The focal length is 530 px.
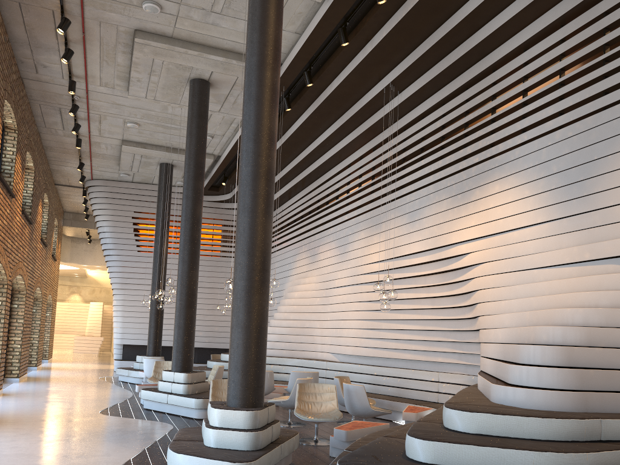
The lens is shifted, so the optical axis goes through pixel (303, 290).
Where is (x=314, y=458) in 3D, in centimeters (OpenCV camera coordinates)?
(13, 198, 631)

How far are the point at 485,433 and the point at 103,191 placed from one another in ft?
51.9

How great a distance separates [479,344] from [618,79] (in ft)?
13.4

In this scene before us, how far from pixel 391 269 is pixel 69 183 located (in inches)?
503

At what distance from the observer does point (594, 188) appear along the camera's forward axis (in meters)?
5.64

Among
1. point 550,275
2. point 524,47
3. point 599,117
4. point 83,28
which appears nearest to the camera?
point 599,117

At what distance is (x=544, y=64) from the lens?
21.5ft

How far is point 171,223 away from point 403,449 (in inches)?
579

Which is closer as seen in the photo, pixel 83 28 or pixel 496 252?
pixel 496 252

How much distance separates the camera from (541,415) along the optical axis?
4.00 meters

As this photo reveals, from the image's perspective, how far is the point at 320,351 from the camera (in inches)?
480

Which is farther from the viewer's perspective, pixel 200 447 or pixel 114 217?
pixel 114 217

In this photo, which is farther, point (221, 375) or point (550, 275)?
point (221, 375)

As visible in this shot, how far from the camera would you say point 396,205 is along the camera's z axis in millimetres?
9520

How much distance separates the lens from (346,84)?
30.1 feet

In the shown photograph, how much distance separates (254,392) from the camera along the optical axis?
5178mm

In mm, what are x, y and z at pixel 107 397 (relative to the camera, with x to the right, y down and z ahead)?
(-4009, 2190, 10901)

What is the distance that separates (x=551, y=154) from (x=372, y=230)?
4.39m

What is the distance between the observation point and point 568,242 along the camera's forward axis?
592cm

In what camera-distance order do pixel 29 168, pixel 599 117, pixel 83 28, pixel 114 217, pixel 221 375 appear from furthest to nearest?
pixel 114 217 > pixel 29 168 > pixel 221 375 > pixel 83 28 > pixel 599 117

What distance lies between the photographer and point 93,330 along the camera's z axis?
31.0 metres

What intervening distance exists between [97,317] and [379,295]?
86.5 ft

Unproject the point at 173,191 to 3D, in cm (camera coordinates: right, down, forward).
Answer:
(-428, -324, 1751)
